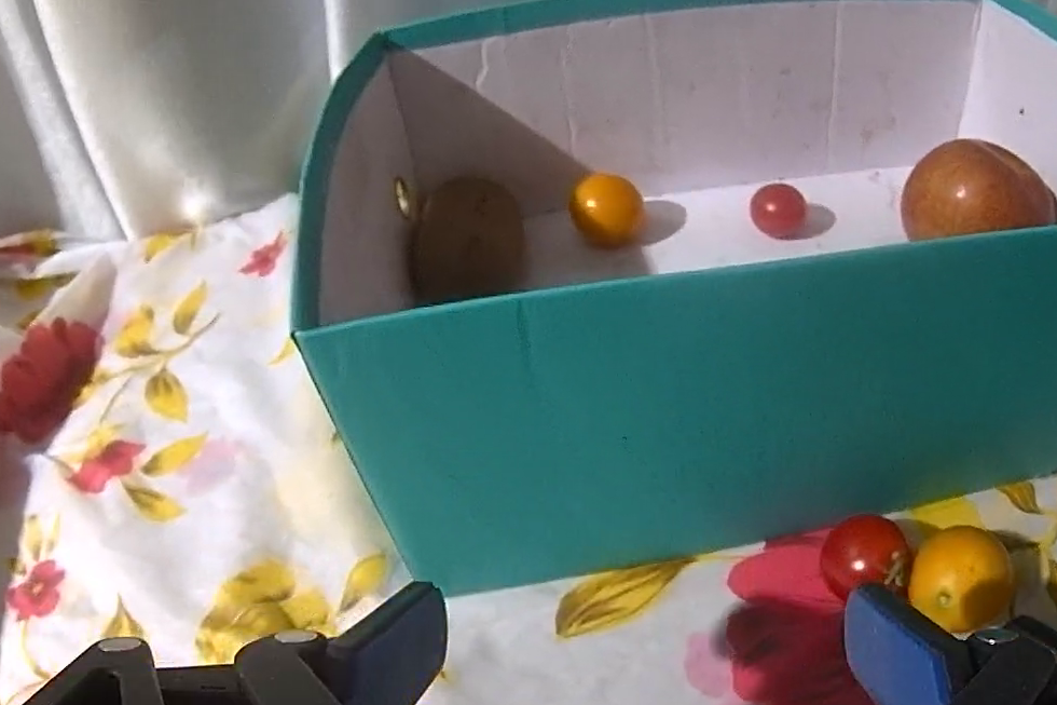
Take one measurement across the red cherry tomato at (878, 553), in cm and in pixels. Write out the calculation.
True span ≈ 2.7 cm
Opposite edges: (819, 566), (911, 546)
Apparent span = √((911 - 819)² + (566 - 546)²) = 94 px
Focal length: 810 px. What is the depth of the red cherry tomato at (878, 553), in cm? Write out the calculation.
Distance from the camera = focal length · true span / apparent span = 810 · 2.7 / 94 = 23.3 cm
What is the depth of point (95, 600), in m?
0.24
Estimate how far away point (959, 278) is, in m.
0.18
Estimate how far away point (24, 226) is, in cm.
37.3
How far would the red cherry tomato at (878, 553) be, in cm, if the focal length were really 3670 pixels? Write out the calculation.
Distance from the camera = focal length · true span / apparent span = 3670 · 2.7 / 94 = 105.4 cm
